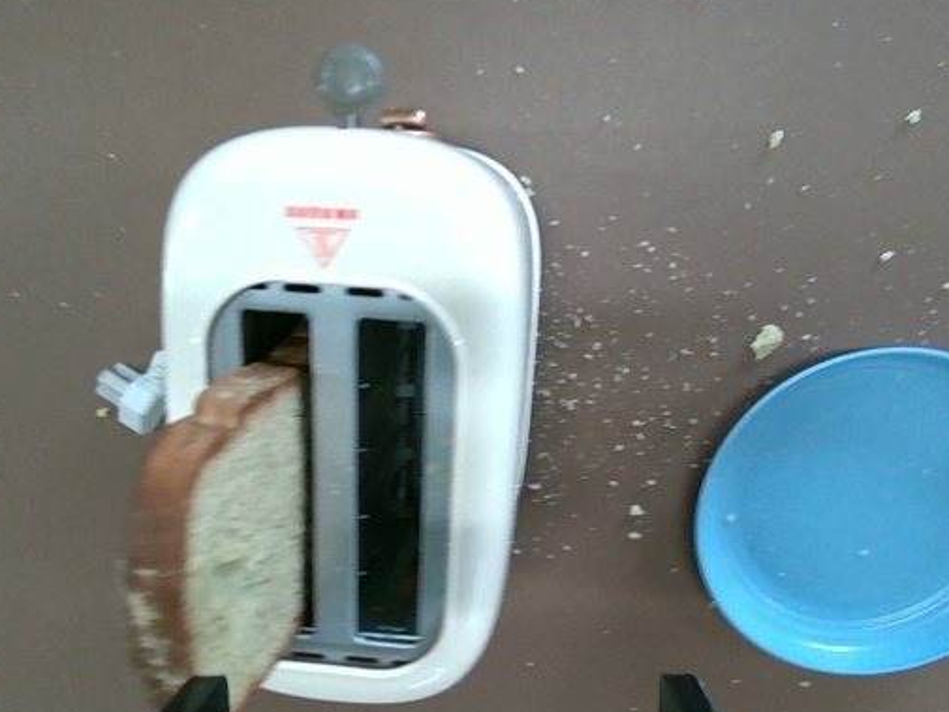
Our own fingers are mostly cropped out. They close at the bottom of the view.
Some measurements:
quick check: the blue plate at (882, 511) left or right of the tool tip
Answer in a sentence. To grasp the blue plate at (882, 511), the jaws have to slide right.
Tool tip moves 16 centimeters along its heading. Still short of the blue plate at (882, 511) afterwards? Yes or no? Yes
